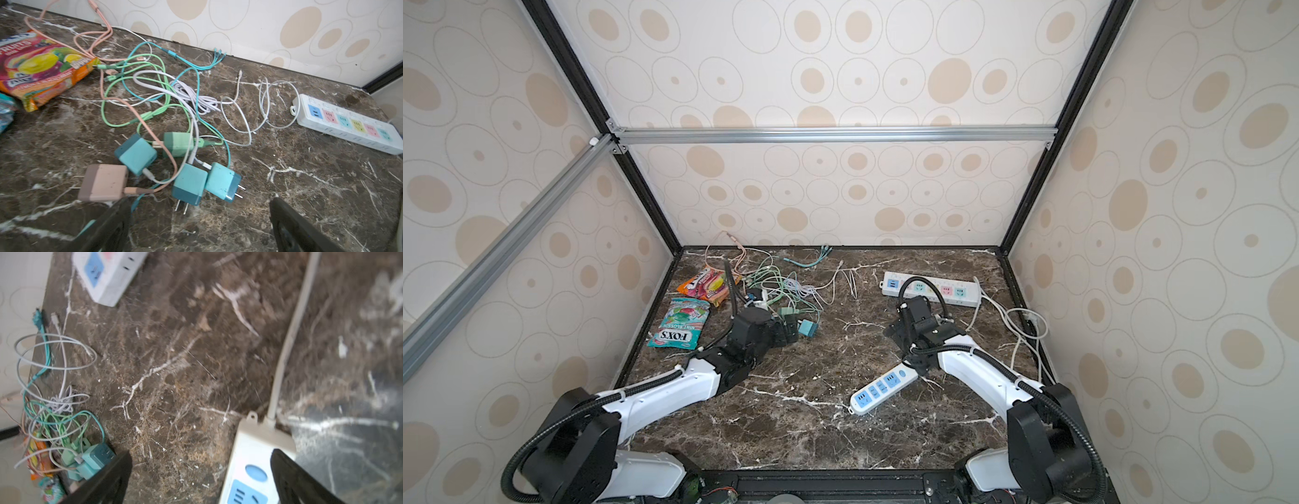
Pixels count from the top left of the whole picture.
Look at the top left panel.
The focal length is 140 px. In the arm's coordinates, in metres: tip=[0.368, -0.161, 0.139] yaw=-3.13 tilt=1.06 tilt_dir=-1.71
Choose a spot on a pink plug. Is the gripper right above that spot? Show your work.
Pink plug: pixel (102, 182)
Spot straight below the gripper: (174, 216)
Gap right in the picture ≈ -0.096 m
Gap up in the picture ≈ 0.033 m
Picture right, in the arm's axes = (cos(yaw), sin(yaw)) = (cos(-3.13), sin(-3.13)) = (-1.000, -0.012)
Picture up, in the arm's axes = (-sin(yaw), cos(yaw)) = (0.012, -1.000)
Move = gap right * picture right + gap up * picture up = -0.096 * (-1.000, -0.012) + 0.033 * (0.012, -1.000) = (0.096, -0.032) m
Target = tip + move = (0.368, -0.161) + (0.096, -0.032) = (0.464, -0.193) m
Distance to move = sqrt(0.096^2 + (-0.032)^2) = 0.101 m
Lined up (within 0.02 m)? 0.101 >= 0.02, so no
